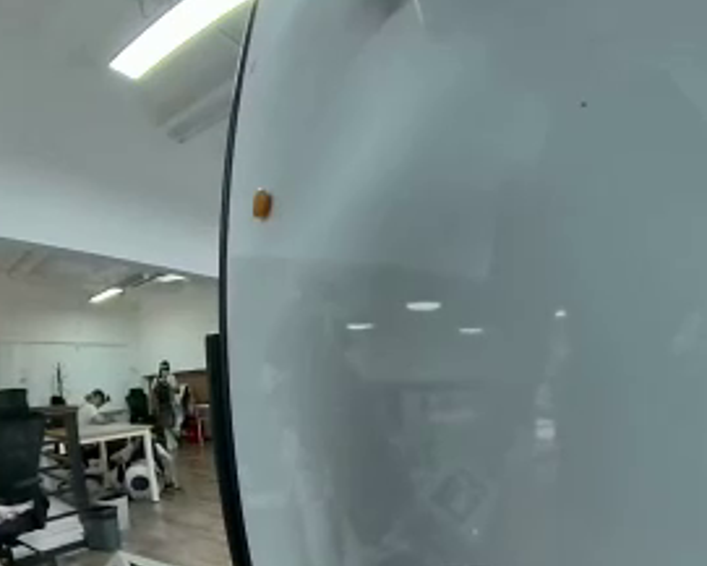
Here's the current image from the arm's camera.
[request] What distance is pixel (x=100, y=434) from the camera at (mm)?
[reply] 3561 mm from the camera.
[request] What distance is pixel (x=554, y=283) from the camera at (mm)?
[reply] 170 mm from the camera.
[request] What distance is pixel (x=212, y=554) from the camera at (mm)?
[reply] 2222 mm from the camera.
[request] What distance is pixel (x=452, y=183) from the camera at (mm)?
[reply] 232 mm from the camera.
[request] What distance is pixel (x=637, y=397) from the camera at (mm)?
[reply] 129 mm from the camera.
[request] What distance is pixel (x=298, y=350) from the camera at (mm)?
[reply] 358 mm from the camera.
